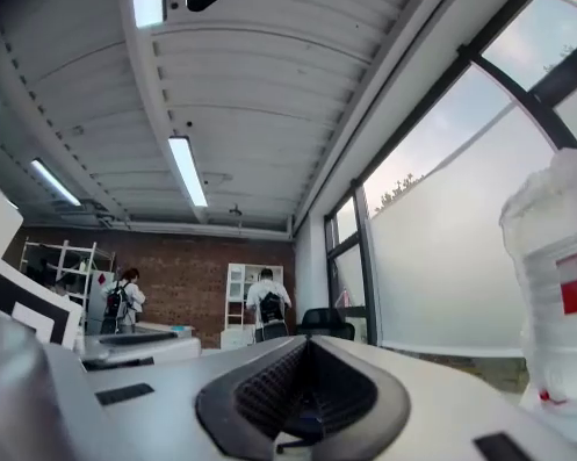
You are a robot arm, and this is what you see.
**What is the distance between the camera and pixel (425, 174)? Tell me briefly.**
Looking through the camera, pixel (425, 174) is about 3.6 ft away.

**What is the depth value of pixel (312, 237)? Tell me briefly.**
The camera's distance to pixel (312, 237) comes out to 8.9 ft.

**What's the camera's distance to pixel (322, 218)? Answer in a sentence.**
In this image, the depth of pixel (322, 218) is roughly 9.5 ft.

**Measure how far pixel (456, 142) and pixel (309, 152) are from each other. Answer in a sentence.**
The real-world distance between pixel (456, 142) and pixel (309, 152) is approximately 5.1 ft.

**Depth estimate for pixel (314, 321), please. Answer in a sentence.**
From where the picture was taken, pixel (314, 321) is about 4.5 ft away.

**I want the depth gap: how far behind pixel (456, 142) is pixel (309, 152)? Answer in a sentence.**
Seen from the camera, pixel (309, 152) lies further off than pixel (456, 142) by about 4.2 ft.

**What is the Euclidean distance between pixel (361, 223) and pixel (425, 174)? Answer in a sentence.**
The segment joining pixel (361, 223) and pixel (425, 174) has a length of 2.7 ft.

